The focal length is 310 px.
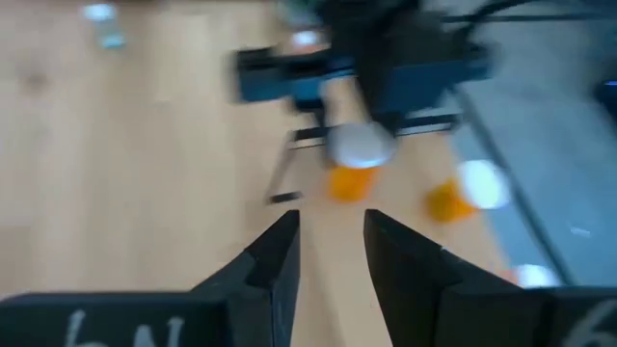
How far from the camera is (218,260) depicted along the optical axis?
393 mm

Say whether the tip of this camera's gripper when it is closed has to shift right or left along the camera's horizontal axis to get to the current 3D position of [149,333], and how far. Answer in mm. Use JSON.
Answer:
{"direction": "left", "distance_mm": 28}

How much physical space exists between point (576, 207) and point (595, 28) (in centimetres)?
194.6

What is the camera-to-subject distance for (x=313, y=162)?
31.9 centimetres

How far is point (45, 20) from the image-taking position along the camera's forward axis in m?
0.486

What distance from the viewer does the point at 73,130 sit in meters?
0.422

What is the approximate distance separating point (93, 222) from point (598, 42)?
139.58 inches

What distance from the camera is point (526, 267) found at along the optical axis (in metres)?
0.259

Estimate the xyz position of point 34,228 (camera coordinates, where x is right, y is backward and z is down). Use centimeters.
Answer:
(-32.2, -36.2, 6.6)

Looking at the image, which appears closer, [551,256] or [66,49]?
[66,49]

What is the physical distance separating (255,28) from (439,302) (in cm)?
61.2

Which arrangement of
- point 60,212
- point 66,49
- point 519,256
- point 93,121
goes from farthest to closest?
1. point 519,256
2. point 66,49
3. point 93,121
4. point 60,212

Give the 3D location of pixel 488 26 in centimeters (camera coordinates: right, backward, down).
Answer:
(134.5, -227.2, -108.4)

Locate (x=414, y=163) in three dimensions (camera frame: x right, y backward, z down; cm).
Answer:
(12.0, -34.7, -1.1)

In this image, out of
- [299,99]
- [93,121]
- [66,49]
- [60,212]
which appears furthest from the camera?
[66,49]

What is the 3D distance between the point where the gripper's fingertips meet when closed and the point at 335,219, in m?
0.192

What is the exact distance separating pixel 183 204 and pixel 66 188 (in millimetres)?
144

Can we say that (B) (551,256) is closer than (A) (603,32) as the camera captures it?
Yes

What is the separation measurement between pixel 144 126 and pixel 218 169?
0.411 ft

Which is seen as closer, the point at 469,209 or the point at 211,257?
the point at 469,209

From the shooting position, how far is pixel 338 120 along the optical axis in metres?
0.531

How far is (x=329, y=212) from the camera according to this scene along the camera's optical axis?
300 millimetres

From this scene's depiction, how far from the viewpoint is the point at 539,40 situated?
2.329 metres

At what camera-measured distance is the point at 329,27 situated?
7.77 inches

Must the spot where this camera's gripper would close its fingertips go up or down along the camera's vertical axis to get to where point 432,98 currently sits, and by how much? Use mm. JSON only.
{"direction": "up", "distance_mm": 59}

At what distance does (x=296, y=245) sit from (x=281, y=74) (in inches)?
5.29

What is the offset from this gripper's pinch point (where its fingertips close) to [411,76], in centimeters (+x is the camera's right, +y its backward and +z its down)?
(4.2, -4.6, -6.7)
